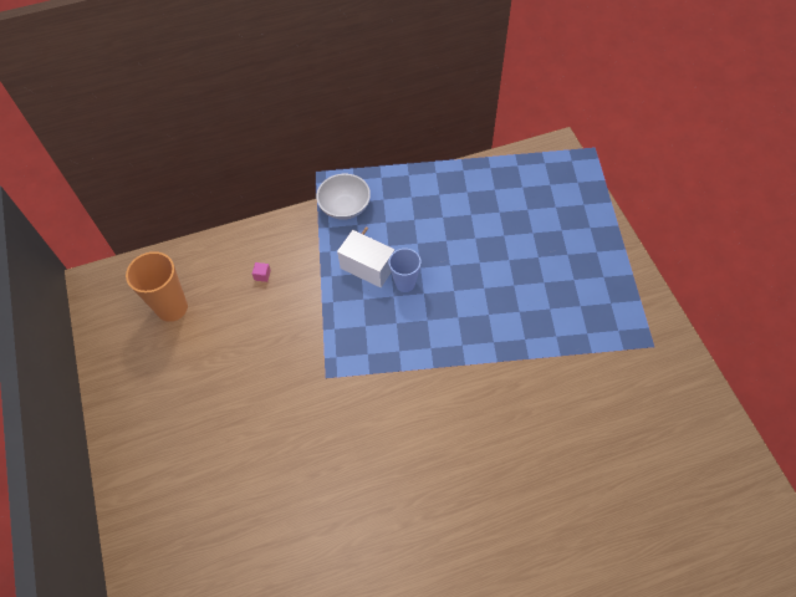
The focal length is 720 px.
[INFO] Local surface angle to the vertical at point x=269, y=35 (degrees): 0
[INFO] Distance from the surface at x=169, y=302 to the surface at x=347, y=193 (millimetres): 350
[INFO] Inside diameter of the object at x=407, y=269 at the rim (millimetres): 44
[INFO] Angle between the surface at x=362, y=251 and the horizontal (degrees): 0
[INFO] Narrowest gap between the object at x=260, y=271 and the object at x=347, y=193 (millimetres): 126
